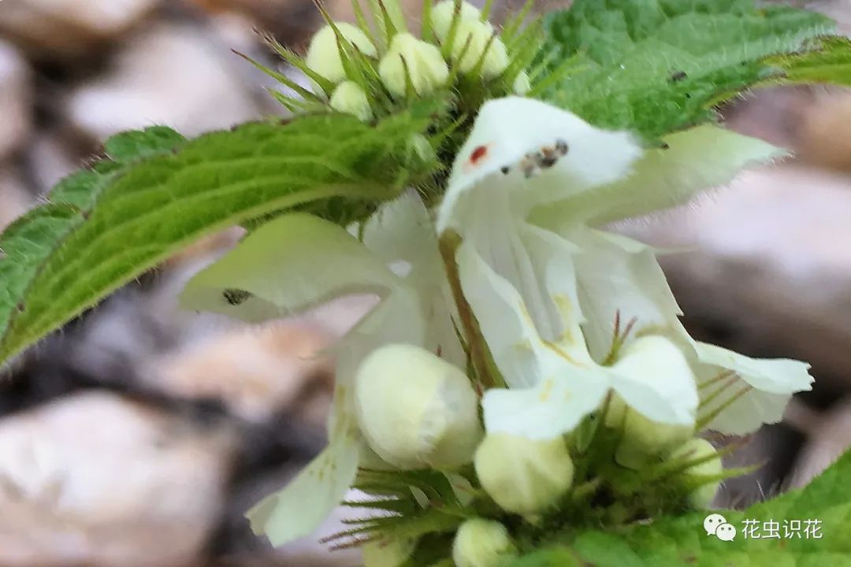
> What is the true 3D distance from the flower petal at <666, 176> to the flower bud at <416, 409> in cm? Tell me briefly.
Somewhere around 2.2cm.
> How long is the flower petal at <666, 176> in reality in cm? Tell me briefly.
I make the flower petal at <666, 176> about 1.5cm.
